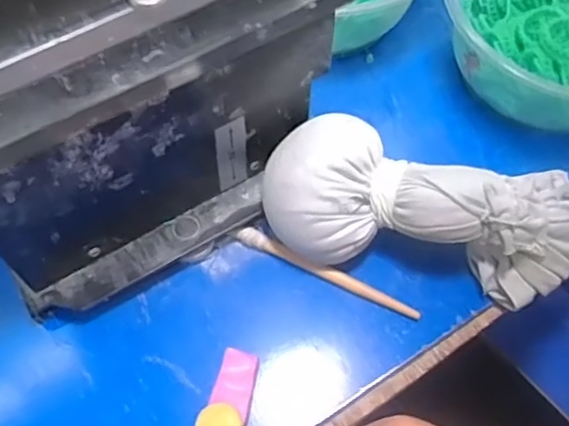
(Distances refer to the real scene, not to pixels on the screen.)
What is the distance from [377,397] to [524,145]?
6.21 inches

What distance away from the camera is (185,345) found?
28.4cm

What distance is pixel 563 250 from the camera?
0.914 feet

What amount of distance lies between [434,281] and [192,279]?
0.380ft

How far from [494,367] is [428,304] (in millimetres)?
150

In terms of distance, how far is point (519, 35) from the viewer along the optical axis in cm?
30.9

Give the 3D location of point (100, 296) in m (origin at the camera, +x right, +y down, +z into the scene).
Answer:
(-0.083, 0.038, 0.278)

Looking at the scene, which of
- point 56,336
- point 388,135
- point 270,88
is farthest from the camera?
point 388,135

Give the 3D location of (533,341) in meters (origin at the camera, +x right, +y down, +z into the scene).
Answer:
(0.169, 0.087, 0.425)

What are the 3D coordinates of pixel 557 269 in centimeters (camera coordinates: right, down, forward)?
(12.2, 2.5, 28.2)

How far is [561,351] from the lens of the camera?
0.425 m

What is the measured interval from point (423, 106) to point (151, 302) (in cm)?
18.4

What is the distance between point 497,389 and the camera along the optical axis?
411mm

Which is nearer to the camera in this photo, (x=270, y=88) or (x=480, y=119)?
(x=270, y=88)

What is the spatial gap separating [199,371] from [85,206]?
89 mm

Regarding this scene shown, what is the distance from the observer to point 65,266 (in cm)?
27.3

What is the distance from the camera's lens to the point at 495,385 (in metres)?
0.412

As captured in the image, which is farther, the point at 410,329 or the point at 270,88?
the point at 410,329

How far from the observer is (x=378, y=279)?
0.300 m

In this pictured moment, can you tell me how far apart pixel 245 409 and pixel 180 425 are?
0.094 ft

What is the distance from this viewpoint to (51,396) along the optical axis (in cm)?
27.3

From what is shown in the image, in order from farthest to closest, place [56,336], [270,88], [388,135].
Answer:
[388,135] > [56,336] > [270,88]
